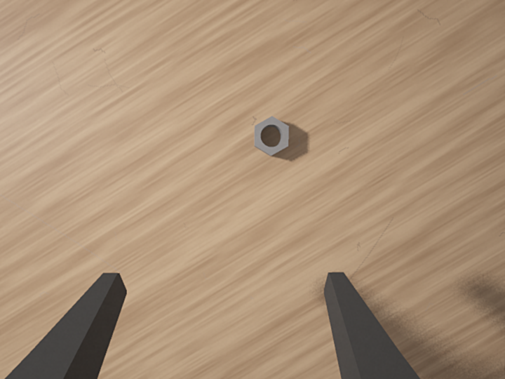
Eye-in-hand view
> If the jaws kept going straight ahead, would they pass within 2 centimeters of the nut at pixel x=275, y=125? Return a boolean.
False
> gripper pushed 1.8 centimeters where it points... still short of the spot at pixel x=142, y=294? Return a boolean.
True
> Would the nut at pixel x=275, y=125 remain out ahead of the end effector after it moves 4 centimeters forward? Return a boolean.
True
> What's the straight-line gap from fingertip to the spot at pixel x=444, y=21?
About 19.1 centimeters.
> Tell me whether the jaws would still fall short of the spot at pixel x=108, y=206 once pushed 9.4 centimeters along their axis. Return a boolean.
False
